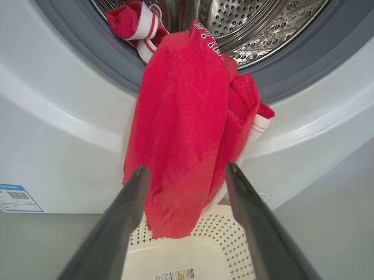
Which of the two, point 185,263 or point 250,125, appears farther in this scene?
point 185,263

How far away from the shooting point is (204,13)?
0.41 meters

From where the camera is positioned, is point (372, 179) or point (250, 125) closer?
point (250, 125)

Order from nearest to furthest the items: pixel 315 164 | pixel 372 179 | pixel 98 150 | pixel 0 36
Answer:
pixel 0 36 < pixel 98 150 < pixel 315 164 < pixel 372 179

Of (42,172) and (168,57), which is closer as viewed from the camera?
(168,57)

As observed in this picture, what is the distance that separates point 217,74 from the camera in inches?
7.14

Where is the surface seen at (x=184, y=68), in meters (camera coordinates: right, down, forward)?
(-0.003, -0.066, 0.174)

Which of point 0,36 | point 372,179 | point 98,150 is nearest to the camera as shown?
point 0,36

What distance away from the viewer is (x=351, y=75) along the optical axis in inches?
7.91

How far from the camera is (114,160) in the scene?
9.76 inches

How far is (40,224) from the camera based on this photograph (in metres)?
0.36

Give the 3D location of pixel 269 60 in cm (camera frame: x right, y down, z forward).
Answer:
(10.5, -10.1, 23.8)

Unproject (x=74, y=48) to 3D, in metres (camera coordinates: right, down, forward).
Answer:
(-0.092, -0.075, 0.153)

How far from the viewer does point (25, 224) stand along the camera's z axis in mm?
358

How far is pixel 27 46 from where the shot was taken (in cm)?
14.6

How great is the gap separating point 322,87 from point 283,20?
275mm

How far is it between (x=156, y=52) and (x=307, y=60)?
0.534ft

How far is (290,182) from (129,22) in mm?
365

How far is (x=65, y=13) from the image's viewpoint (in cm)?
13.6

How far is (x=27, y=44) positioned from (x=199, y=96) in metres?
0.14

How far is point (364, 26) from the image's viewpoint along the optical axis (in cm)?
16.0

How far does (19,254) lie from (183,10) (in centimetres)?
55.7

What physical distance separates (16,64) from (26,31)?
3.3 cm
